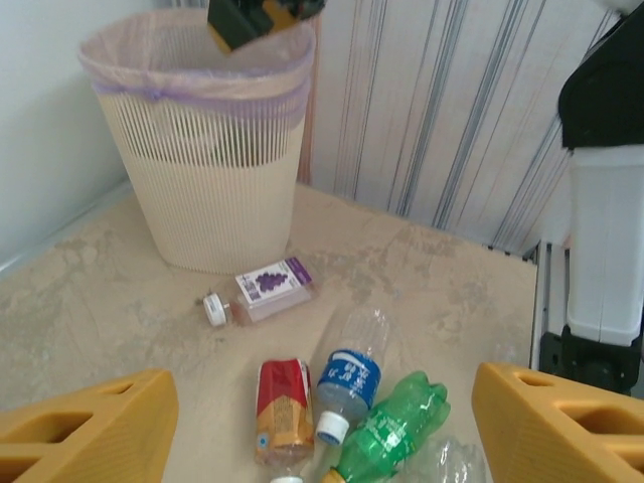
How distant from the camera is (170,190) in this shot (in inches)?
18.98

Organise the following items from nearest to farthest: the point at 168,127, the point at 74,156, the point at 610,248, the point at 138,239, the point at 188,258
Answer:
the point at 610,248
the point at 168,127
the point at 188,258
the point at 138,239
the point at 74,156

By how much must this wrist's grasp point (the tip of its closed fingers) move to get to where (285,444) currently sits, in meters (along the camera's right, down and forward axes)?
(-0.032, 0.159, 0.274)

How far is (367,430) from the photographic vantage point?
0.379 meters

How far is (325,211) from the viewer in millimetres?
719

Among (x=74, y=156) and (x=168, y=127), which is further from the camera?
(x=74, y=156)

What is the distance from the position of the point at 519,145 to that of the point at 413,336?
1.155 feet

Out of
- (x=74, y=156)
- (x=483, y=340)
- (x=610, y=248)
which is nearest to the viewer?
(x=610, y=248)

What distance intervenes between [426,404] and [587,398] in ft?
1.218

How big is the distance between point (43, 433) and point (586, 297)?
42.1 cm

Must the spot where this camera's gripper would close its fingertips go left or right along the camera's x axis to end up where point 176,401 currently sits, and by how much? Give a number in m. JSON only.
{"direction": "left", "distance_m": 0.036}

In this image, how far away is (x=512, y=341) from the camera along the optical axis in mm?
535

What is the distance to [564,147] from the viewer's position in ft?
1.001

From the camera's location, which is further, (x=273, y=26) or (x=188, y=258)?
(x=188, y=258)

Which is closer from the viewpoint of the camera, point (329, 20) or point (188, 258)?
point (188, 258)

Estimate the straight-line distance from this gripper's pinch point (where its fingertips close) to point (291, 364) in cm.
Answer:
34.3

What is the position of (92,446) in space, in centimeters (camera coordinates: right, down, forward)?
(-3.6, 3.3, 6.2)

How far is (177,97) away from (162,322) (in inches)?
11.49

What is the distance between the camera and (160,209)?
0.514 m

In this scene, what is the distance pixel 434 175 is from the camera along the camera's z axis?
71.6cm

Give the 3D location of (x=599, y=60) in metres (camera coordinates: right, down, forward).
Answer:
(0.186, -0.118, 0.257)

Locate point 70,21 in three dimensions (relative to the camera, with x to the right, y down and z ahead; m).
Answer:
(-0.390, -0.343, 0.612)

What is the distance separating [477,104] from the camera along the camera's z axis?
612 millimetres

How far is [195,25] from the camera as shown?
1.837 feet

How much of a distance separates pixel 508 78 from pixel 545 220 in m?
0.254

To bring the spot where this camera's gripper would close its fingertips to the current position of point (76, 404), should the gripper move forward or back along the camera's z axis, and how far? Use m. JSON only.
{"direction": "back", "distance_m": 0.020}

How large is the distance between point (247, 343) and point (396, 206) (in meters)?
0.429
